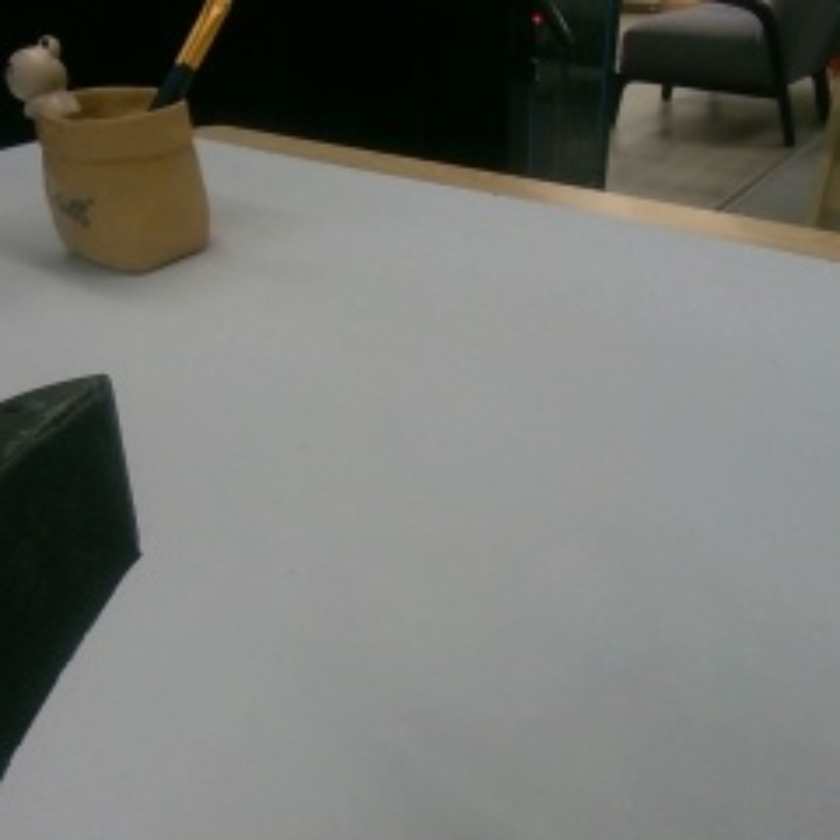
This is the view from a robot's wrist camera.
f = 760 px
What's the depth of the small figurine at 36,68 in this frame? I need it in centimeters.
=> 36 centimeters
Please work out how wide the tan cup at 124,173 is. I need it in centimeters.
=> 8 centimeters
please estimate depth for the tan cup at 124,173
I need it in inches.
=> 14 inches
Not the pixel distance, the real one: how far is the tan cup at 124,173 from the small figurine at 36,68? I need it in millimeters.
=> 63 millimeters
